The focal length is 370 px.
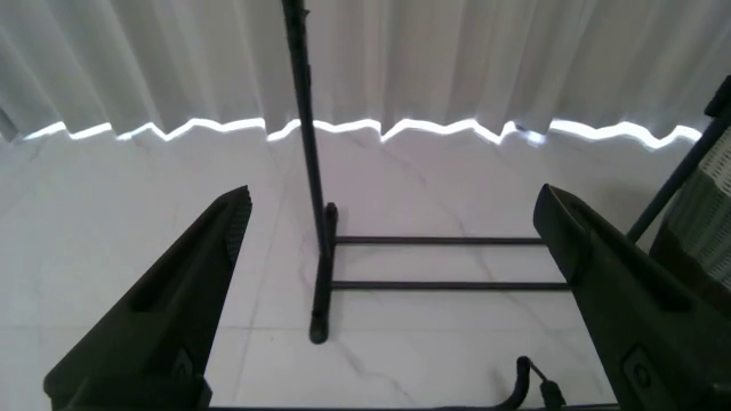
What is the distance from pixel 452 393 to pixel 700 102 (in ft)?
4.466

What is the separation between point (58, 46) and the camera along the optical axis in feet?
3.819

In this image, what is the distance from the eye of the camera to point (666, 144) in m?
1.346

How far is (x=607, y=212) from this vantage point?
1078 millimetres

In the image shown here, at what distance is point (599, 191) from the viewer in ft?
3.805

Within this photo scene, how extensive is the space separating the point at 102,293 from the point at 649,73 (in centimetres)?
179.1

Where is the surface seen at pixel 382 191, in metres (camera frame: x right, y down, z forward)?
(0.056, -0.053, 1.153)

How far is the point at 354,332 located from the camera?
0.822 meters

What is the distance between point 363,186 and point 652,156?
1.033m

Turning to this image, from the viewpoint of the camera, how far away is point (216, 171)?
1.221m

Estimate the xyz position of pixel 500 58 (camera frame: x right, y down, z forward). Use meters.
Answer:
(0.447, -0.490, 1.202)

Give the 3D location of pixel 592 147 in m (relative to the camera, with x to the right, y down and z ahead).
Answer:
(0.825, -0.219, 1.327)

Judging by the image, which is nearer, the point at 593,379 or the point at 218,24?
the point at 593,379

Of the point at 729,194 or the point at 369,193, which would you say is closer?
the point at 729,194

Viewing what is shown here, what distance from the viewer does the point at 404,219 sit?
106.9 centimetres

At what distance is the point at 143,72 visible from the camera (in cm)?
122.2

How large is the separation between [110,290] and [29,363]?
0.198m

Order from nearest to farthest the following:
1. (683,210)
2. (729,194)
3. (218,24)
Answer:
1. (729,194)
2. (683,210)
3. (218,24)

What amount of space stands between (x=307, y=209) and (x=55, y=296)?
0.659 meters

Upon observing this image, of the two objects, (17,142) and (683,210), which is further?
(17,142)

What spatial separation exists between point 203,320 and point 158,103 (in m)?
1.390

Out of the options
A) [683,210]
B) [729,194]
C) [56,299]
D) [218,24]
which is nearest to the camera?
[729,194]

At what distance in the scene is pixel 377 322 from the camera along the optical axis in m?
0.837
